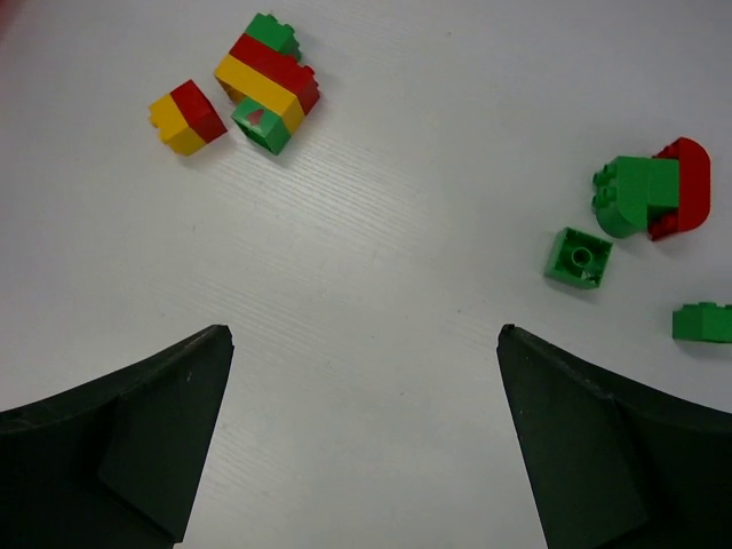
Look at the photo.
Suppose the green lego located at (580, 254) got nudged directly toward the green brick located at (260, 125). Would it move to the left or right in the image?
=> Left
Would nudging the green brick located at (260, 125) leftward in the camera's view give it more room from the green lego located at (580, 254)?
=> Yes
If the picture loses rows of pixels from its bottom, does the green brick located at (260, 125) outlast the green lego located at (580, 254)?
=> Yes
